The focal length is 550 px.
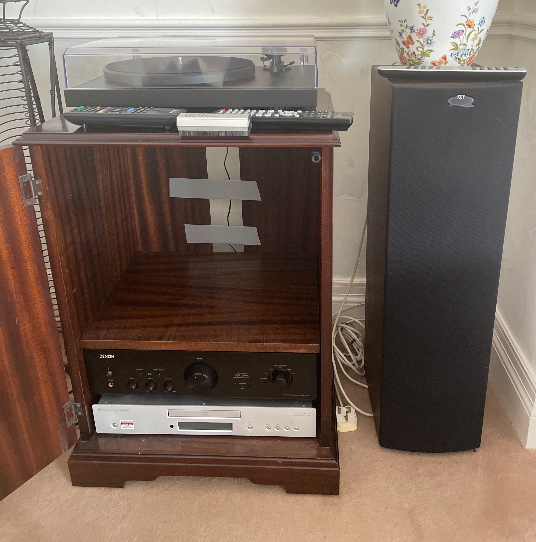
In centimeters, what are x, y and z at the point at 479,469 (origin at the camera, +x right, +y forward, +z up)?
(44, 115, -42)

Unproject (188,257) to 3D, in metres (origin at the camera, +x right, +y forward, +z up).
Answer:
(-0.19, 1.33, 0.03)

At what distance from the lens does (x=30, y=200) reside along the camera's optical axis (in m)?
0.89

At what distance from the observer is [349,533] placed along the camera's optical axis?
1.02 metres

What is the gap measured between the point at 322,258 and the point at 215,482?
1.78 feet

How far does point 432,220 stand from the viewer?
0.95m

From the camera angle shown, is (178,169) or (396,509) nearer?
(396,509)

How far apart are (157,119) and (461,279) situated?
0.60m

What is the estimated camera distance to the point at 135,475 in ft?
3.64

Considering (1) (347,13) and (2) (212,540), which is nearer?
(2) (212,540)

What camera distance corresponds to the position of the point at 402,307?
1.04 m

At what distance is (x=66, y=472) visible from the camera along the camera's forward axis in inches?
46.1

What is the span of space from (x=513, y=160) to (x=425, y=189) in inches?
11.7

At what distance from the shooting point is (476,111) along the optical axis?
88cm

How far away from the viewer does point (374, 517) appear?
105 cm

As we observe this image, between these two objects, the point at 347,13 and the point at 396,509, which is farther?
the point at 347,13

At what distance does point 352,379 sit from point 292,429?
373 millimetres

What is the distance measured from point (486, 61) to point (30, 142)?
41.2 inches

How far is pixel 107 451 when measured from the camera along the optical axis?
1102 mm

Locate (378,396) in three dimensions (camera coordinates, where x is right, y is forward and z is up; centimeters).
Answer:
(24, 119, -27)

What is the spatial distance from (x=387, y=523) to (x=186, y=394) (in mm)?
454
